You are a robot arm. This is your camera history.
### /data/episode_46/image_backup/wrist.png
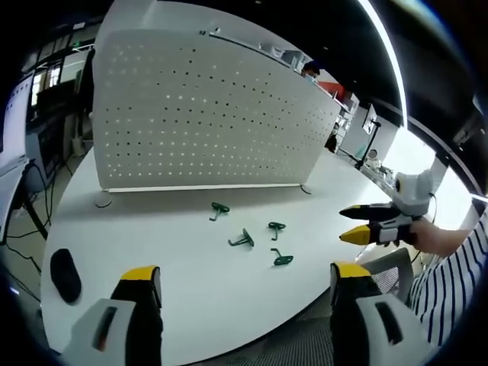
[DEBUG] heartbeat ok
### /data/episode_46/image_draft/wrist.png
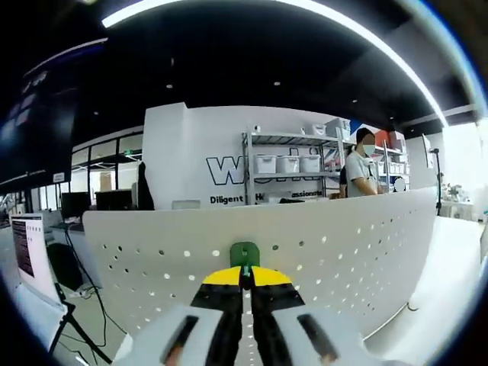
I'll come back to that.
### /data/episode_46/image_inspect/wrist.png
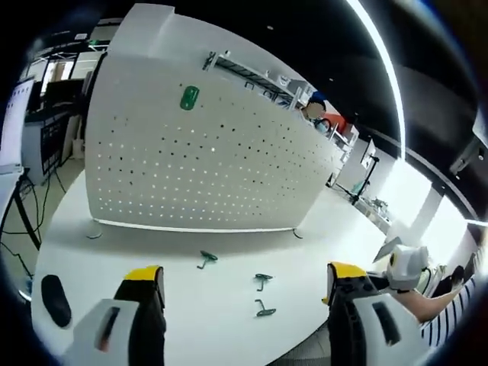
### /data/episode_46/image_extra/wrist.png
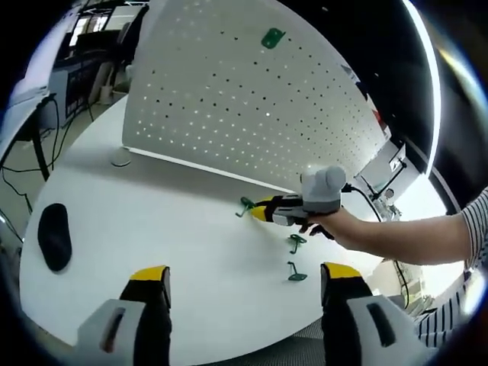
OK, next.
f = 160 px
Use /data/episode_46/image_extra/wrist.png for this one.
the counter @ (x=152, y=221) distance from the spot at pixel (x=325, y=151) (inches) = 17
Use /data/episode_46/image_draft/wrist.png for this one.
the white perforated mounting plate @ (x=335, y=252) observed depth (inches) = 6
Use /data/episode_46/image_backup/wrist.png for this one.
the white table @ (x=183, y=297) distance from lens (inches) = 8
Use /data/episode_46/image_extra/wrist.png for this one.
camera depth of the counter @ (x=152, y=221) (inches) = 9
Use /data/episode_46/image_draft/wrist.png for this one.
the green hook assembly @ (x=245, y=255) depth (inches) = 5
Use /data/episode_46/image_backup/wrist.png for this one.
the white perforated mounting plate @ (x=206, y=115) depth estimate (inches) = 12
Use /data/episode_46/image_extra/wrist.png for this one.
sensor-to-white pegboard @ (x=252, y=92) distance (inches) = 10
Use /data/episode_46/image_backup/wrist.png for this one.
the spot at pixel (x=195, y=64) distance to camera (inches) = 9
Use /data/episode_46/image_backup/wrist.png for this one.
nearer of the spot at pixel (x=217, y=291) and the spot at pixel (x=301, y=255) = spot at pixel (x=217, y=291)
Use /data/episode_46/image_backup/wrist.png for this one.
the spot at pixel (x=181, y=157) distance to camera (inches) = 14
